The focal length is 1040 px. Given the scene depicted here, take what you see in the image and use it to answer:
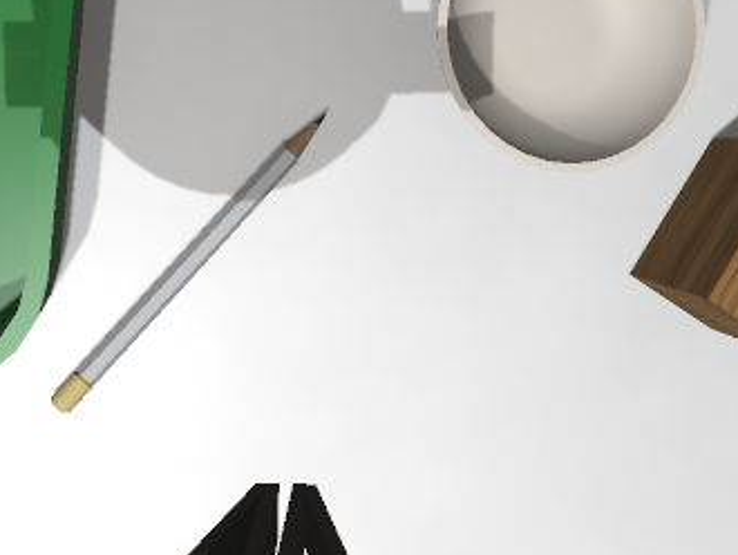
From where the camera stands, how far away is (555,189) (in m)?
0.355

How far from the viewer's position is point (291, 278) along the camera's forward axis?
1.116 feet

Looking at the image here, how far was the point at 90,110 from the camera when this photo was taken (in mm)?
319

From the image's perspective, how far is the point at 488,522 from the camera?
1.204 ft

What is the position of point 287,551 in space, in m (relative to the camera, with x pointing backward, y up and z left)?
(-0.110, -0.028, 0.008)

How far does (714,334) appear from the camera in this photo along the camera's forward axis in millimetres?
375

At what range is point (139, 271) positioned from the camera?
1.081 feet

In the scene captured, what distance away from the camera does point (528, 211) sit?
35.4 centimetres

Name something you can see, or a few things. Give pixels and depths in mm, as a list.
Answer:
- pencil (182,271): 325 mm
- bowl (571,30): 343 mm

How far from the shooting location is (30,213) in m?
0.317
